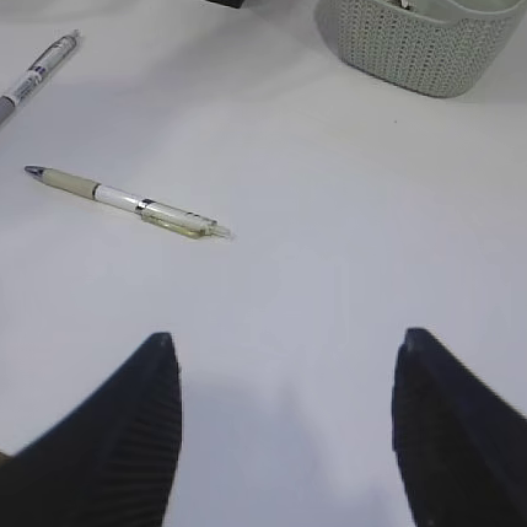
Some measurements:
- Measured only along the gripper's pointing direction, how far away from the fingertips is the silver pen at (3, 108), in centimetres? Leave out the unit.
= 34.7
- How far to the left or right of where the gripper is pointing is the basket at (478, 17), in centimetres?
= right by 14.0
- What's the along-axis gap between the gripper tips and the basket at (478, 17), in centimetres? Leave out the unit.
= 33.6
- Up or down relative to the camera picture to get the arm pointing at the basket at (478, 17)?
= up
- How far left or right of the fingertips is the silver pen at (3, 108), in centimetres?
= left by 20.1
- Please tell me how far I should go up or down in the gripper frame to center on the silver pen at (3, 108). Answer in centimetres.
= down by 3.6
